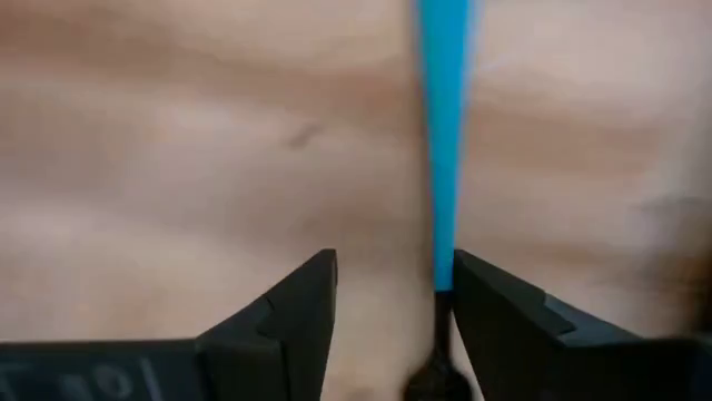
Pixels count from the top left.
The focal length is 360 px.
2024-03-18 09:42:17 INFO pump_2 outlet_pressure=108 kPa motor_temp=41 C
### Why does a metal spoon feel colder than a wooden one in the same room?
Metal conducts heat away from your hand faster than wood does.

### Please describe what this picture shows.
A robot gripper's dark fingers are open around the lower part of a long object with a bright blue upper part and a dark rounded end, over a light wooden surface.

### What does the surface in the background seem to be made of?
It seems to be made of wood.

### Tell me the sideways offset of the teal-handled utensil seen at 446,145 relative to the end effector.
Around 0.9 cm to the right.

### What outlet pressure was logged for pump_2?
108 kPa

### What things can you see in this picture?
I can see two dark gripper fingers, a long blue and black tool or utensil, and a light wooden surface.

